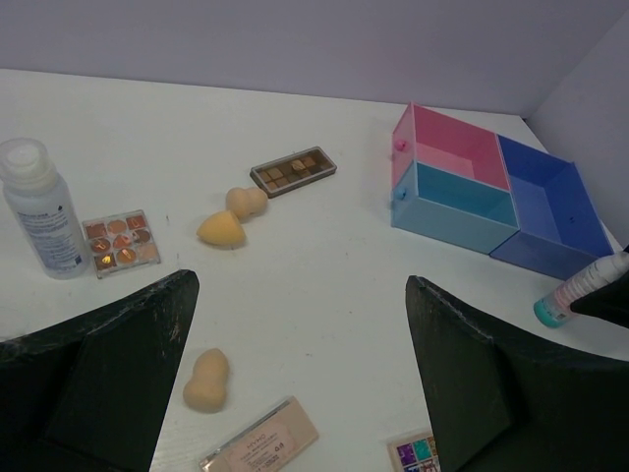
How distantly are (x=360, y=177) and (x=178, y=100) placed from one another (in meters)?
0.304

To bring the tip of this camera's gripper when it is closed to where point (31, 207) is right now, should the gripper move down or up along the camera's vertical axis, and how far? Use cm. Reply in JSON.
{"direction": "up", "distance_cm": 4.1}

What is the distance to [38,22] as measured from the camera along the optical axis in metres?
0.489

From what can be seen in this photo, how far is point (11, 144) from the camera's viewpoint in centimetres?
27.8

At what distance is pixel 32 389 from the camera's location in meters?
0.065

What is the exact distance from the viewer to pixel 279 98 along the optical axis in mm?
664

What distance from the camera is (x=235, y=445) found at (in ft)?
1.133

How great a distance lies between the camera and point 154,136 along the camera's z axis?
1.749ft

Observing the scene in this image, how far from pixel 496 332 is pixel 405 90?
0.746 m

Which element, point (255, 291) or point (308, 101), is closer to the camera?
point (255, 291)

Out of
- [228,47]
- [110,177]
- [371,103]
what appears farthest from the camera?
[371,103]

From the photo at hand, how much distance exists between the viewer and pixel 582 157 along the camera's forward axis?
0.823m

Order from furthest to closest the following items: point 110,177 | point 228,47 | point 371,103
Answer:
point 371,103 → point 228,47 → point 110,177

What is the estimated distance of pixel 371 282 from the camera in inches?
19.87

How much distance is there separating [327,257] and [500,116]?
628mm

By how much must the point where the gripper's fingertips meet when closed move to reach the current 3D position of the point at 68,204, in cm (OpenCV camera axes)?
(-20.2, -4.7, 17.4)

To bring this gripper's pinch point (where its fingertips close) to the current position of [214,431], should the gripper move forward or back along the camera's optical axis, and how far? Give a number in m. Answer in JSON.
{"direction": "forward", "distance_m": 0.206}

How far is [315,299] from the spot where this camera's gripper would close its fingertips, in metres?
0.321

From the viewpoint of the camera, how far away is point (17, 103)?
49.4 cm

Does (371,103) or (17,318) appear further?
(371,103)

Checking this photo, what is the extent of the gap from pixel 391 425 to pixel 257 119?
1.559 feet

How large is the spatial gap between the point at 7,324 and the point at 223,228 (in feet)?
0.727

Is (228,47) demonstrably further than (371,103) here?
No

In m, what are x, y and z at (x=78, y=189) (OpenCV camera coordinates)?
(-0.279, -0.059, 0.451)

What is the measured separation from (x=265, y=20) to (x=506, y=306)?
544mm

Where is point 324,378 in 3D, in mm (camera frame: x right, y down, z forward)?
(11, 149, 415)

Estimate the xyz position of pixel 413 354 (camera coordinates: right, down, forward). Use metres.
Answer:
(0.119, 0.138, 0.463)
